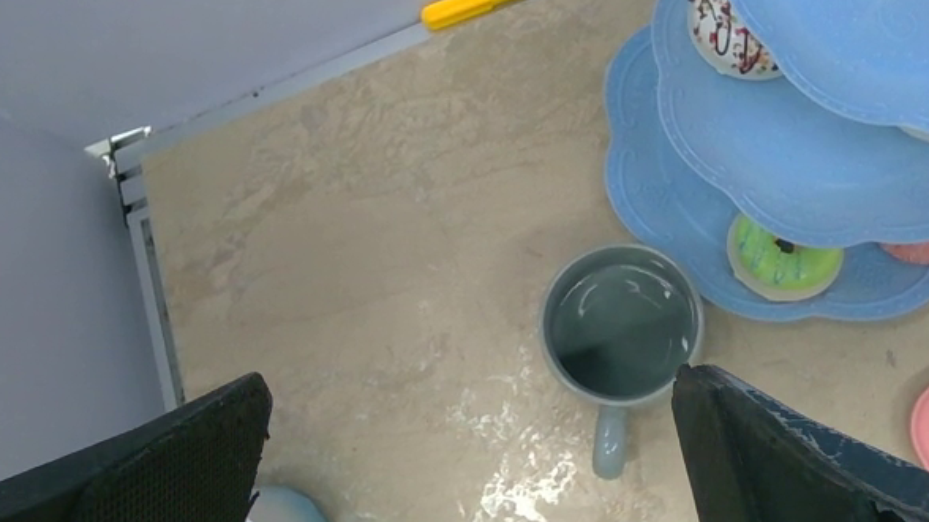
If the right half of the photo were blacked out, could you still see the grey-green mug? no
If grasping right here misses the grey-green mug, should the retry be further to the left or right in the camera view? right
